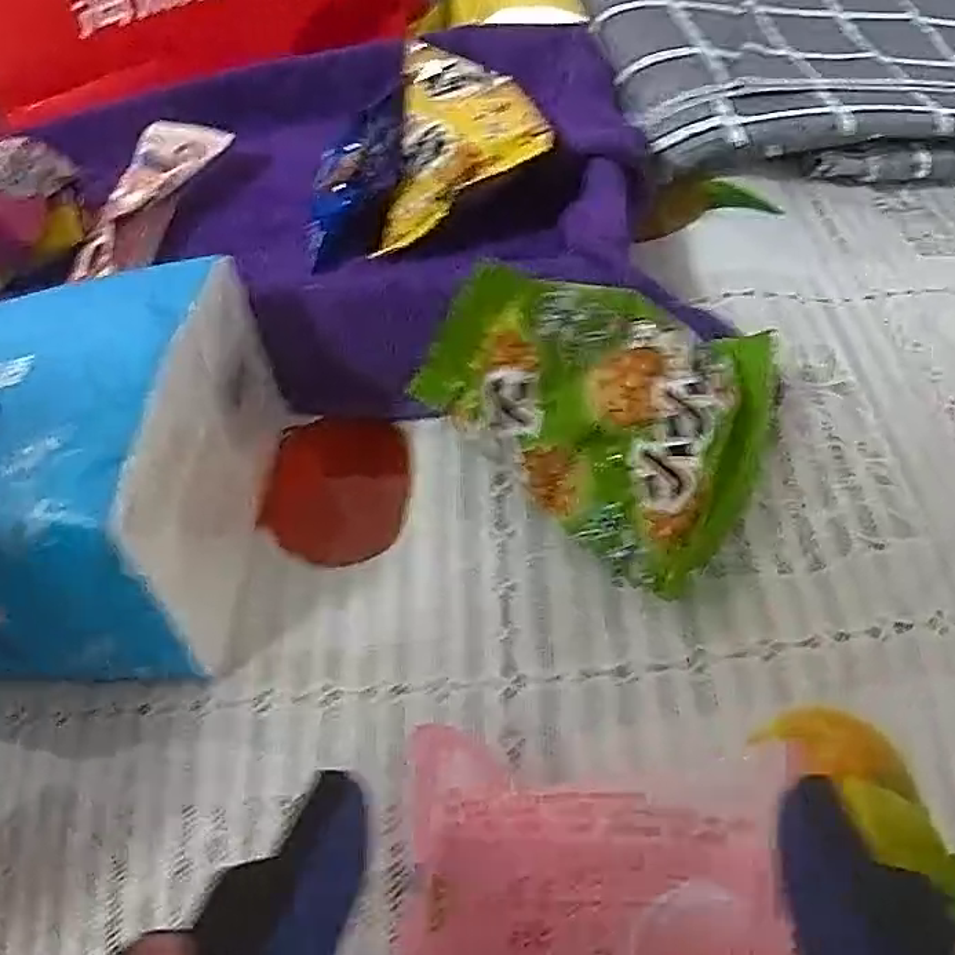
If this photo were rotated a quarter turn clockwise, which part would the pink peach snack packet at pixel x=622, y=901 end up in, top or bottom?
Answer:
Bottom.
As a shutter curtain closes across the frame starting from the left, which is hidden last, the blue tissue pack or the green snack packet at pixel x=637, y=429?
Answer:
The green snack packet.
If the picture were flipped upside down, would the blue tissue pack be above the pink peach snack packet at pixel x=622, y=901?
Answer:
No.
If you were moving the green snack packet at pixel x=637, y=429 instead, would you move it left or right, as the camera sees it, to put it dead centre?
Answer:
Left.
In a mirror-image copy of this picture, where would the pink peach snack packet at pixel x=622, y=901 be relative to the blue tissue pack: right or left?
Answer:
Left.
